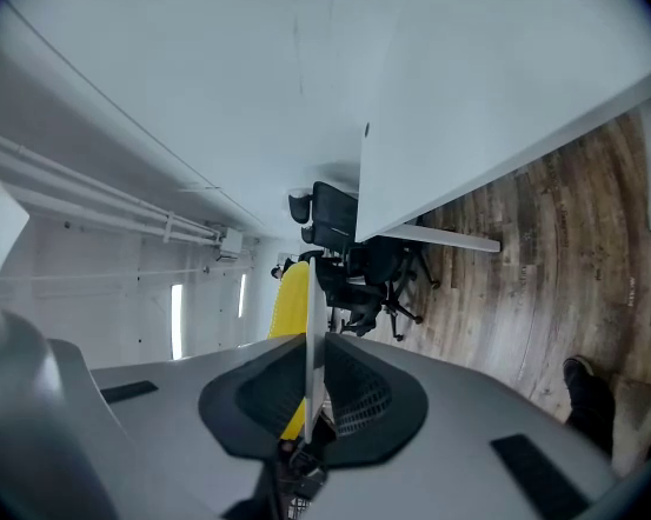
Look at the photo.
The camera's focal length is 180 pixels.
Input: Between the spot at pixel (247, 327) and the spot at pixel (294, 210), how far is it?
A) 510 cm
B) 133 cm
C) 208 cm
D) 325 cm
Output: A
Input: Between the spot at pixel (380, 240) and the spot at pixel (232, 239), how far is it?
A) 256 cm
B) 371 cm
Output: B
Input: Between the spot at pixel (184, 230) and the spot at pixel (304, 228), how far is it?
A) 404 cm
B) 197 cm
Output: B
